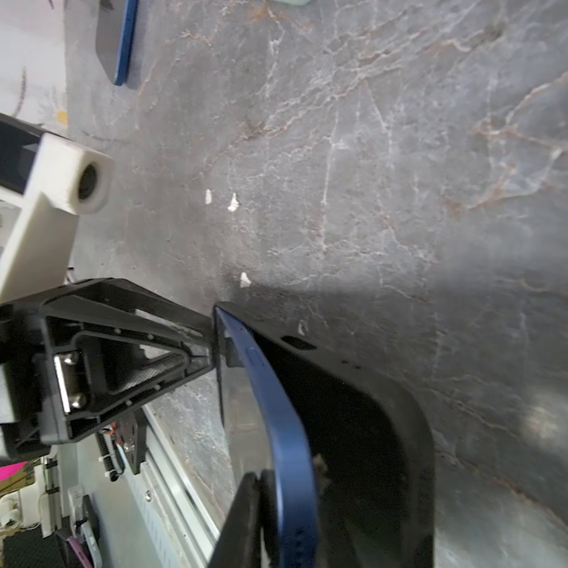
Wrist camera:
In the end effector frame, the vertical misalignment between the approach axis and the blue-edged phone @ (x=110, y=26) is 14.7 centimeters up.
The lateral move that lines the hand up with the blue-edged phone @ (x=110, y=26) is 14.9 centimeters to the left.
The gripper's remaining advance to be level with the blue-edged phone @ (x=110, y=26) is 30.9 centimeters.
